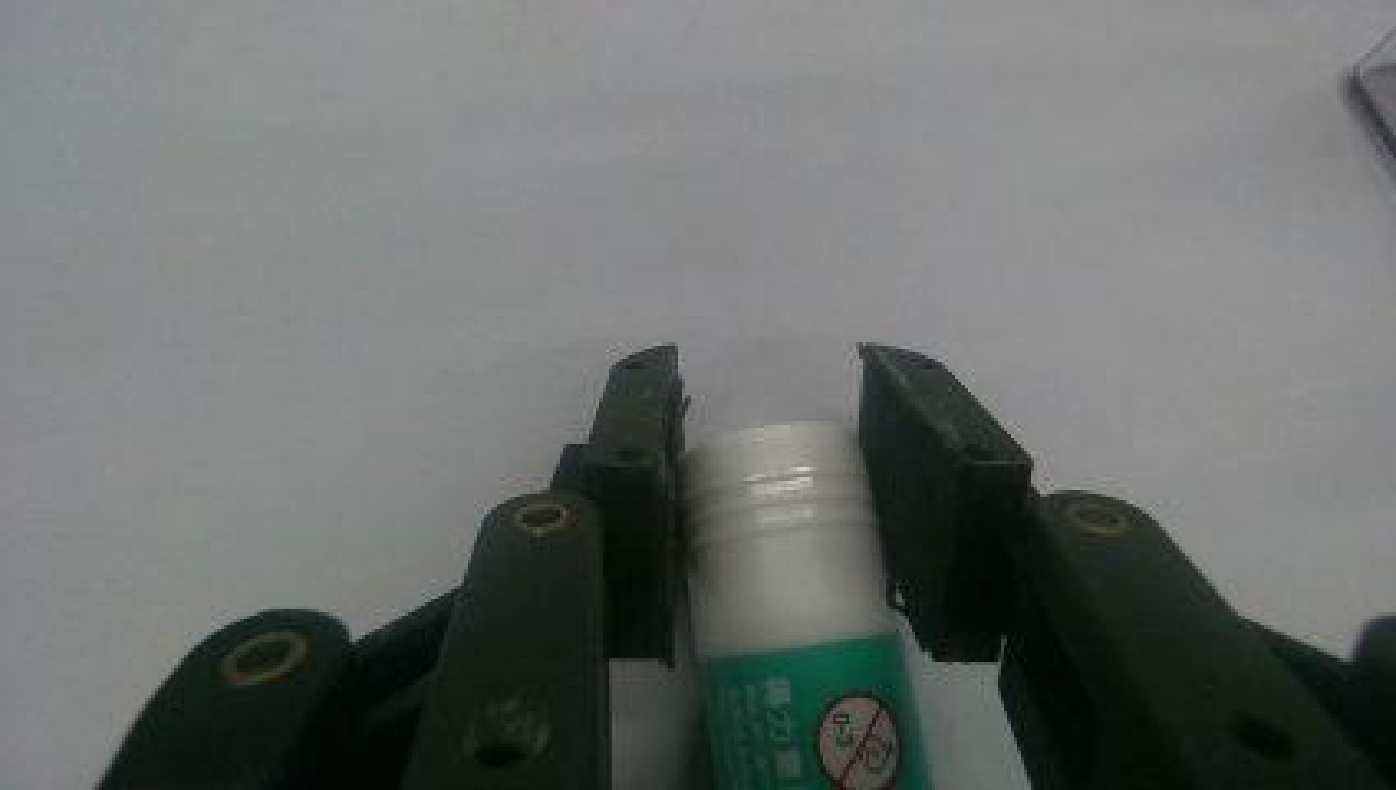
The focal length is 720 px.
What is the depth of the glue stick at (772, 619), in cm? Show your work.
True span: about 2.1 cm
Edge pixels: (696, 632), (884, 601)
Apparent span = sqrt((884 - 696)^2 + (632 - 601)^2) = 191 px
Depth = focal length * true span / apparent span = 720 * 2.1 / 191 = 7.9 cm
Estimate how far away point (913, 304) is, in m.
0.124
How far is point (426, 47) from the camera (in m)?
0.143
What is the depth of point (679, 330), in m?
0.122
